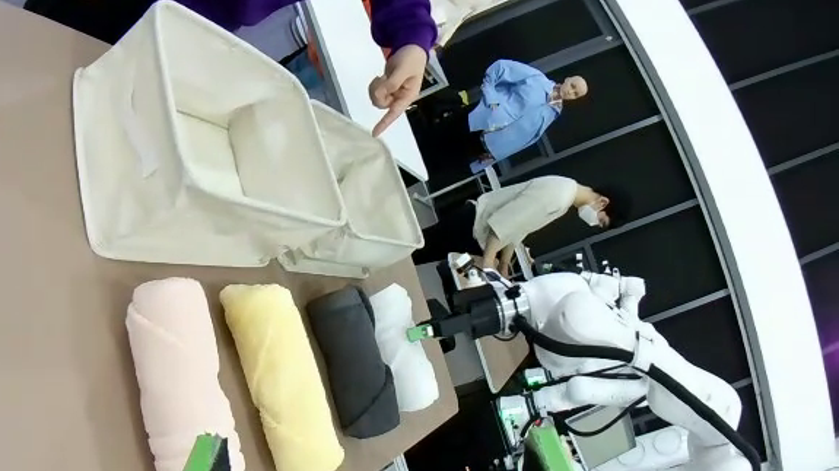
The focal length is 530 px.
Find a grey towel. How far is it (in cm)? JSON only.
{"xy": [340, 317], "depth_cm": 70.8}
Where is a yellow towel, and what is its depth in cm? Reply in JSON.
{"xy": [263, 317], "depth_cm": 54.9}
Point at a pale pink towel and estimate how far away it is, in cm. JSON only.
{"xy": [169, 324], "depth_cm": 42.1}
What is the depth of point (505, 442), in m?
1.96
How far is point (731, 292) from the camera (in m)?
3.49
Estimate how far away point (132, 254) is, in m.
0.47
